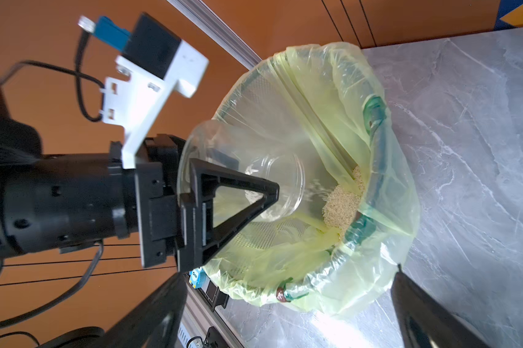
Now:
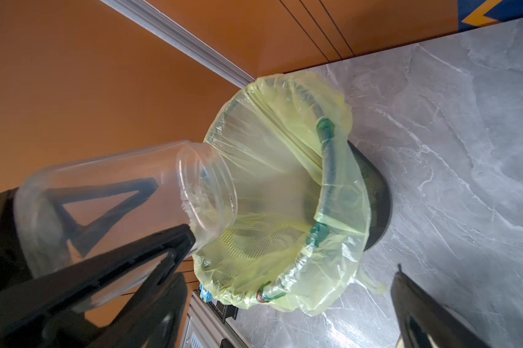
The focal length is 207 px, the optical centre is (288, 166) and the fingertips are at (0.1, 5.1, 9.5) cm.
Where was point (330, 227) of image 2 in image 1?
[377, 224]
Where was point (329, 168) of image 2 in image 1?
[381, 154]
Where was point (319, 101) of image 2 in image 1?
[368, 76]
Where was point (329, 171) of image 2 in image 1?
[381, 158]
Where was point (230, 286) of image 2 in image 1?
[241, 279]
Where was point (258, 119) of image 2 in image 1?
[279, 96]
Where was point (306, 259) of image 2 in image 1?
[345, 257]
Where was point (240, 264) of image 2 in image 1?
[248, 254]
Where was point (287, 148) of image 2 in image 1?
[305, 133]
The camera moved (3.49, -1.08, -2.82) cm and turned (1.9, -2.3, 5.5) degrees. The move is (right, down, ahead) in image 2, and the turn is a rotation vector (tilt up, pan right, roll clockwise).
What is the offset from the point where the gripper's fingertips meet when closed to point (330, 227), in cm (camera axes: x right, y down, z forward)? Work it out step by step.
In image 1: (377, 224)
Lens distortion: small
Without the rotation = (377, 224) rotated by (-1.9, 2.3, -5.5) degrees = (394, 223)
Parallax in x = 394 − 330 = 64 px
Pixels from centre = 394 − 288 = 106 px
Depth = (focal length × move right − pixels from centre × move ahead) / parallax = (207 × 3.49 − 106 × (-2.82)) / 64 = (722.43 − (-298.92)) / 64 = 1021.35 / 64 = 16.0 cm
Right of the camera ≈ 3.2 cm
Down from the camera ≈ 4.4 cm
From the fingertips = (right, down, depth) − fingertips = (3.2, 4.4, 16.0) − (0.1, 5.1, 9.5) = (3.1, -0.7, 6.5) cm
If I closed now, would that point be between the fingertips? no
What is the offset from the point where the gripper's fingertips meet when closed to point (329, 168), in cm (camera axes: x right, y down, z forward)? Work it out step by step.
In image 1: (381, 154)
Lens distortion: small
Without the rotation = (381, 154) rotated by (-1.9, 2.3, -5.5) degrees = (390, 151)
Parallax in x = 390 − 329 = 61 px
Pixels from centre = 390 − 288 = 102 px
Depth = (focal length × move right − pixels from centre × move ahead) / parallax = (207 × 3.49 − 102 × (-2.82)) / 61 = (722.43 − (-287.64)) / 61 = 1010.07 / 61 = 16.6 cm
Right of the camera = (x − centre x) × depth / focal length = (329 − 288) × 16.6 / 207 = 3.3 cm
Down from the camera = (y − centre y) × depth / focal length = (168 − 166) × 16.6 / 207 = 0.2 cm
From the fingertips = (right, down, depth) − fingertips = (3.3, 0.2, 16.6) − (0.1, 5.1, 9.5) = (3.2, -4.9, 7.1) cm
If I closed now, would that point be between the fingertips? no
